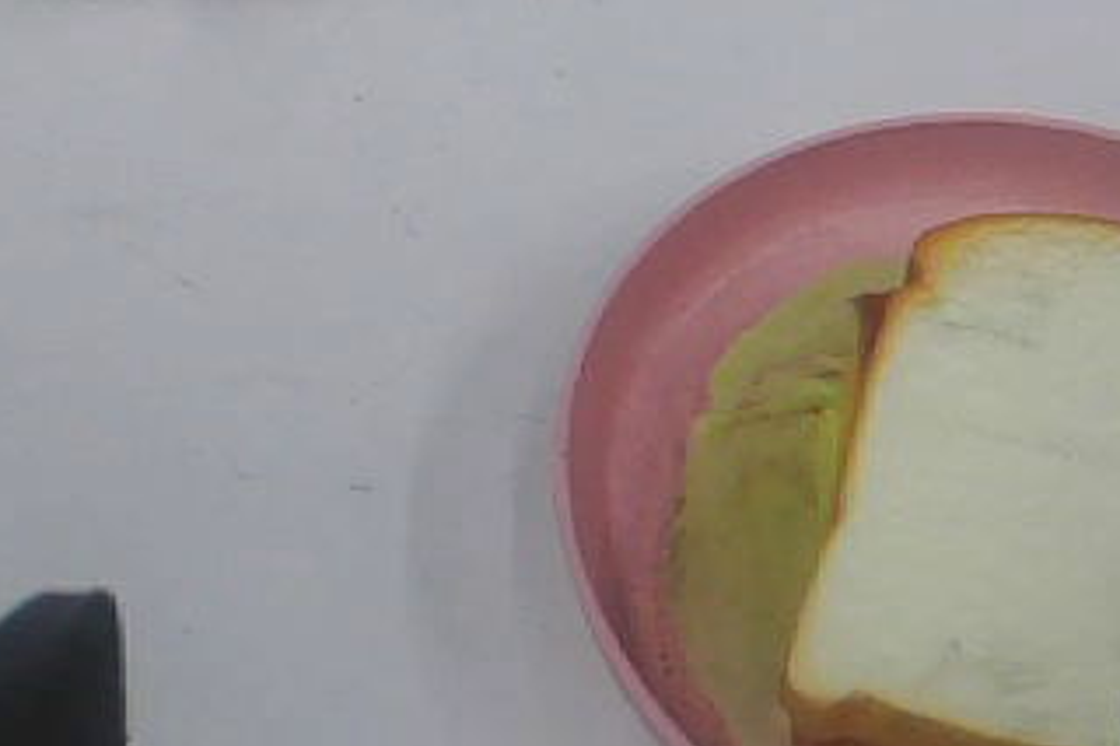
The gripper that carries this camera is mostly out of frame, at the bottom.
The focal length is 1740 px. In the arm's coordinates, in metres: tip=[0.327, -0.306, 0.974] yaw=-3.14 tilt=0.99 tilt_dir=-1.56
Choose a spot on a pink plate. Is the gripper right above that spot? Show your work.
Pink plate: at (652, 394)
Going straight down, the gripper lands: below the image
Offset right in the image ≈ 0.012 m
Offset up in the image ≈ 0.173 m
Image right, in the arm's axes = (cos(yaw), sin(yaw)) = (cos(-3.14), sin(-3.14)) = (-1.000, -0.002)
Image up, in the arm's axes = (-sin(yaw), cos(yaw)) = (0.002, -1.000)
Move = offset right × image right + offset up × image up = 0.012 × (-1.000, -0.002) + 0.173 × (0.002, -1.000) = (-0.012, -0.173) m
Target = tip + move = (0.327, -0.306) + (-0.012, -0.173) = (0.315, -0.479) m
Length of the move = √((-0.012)² + (-0.173)²) = 0.173 m
Lined up (within 0.02 m)? 0.173 ≥ 0.02, so no
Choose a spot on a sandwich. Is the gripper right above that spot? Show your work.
Sandwich: at (1083, 506)
Going straight down, the gripper lands: below the image
Offset right in the image ≈ 0.097 m
Offset up in the image ≈ 0.122 m
Image right, in the arm's axes = (cos(yaw), sin(yaw)) = (cos(-3.14), sin(-3.14)) = (-1.000, -0.002)
Image up, in the arm's axes = (-sin(yaw), cos(yaw)) = (0.002, -1.000)
Move = offset right × image right + offset up × image up = 0.097 × (-1.000, -0.002) + 0.122 × (0.002, -1.000) = (-0.097, -0.122) m
Target = tip + move = (0.327, -0.306) + (-0.097, -0.122) = (0.230, -0.428) m
Length of the move = √((-0.097)² + (-0.122)²) = 0.156 m
Lined up (within 0.02 m)? 0.156 ≥ 0.02, so no
